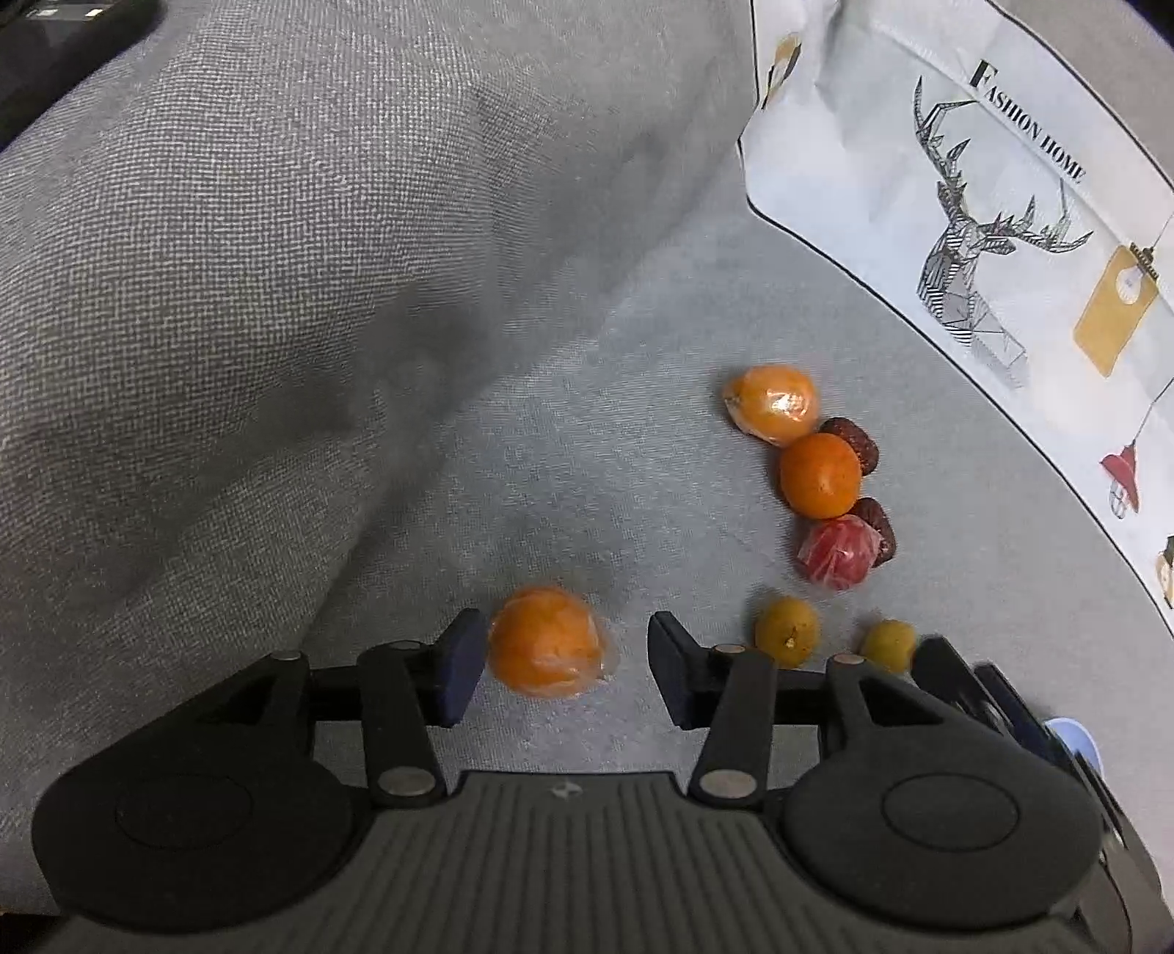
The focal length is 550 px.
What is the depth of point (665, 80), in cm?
16.1
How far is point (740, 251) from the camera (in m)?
0.288
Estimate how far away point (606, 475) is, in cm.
22.6
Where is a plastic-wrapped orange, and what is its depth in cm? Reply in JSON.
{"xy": [547, 642], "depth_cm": 14.2}
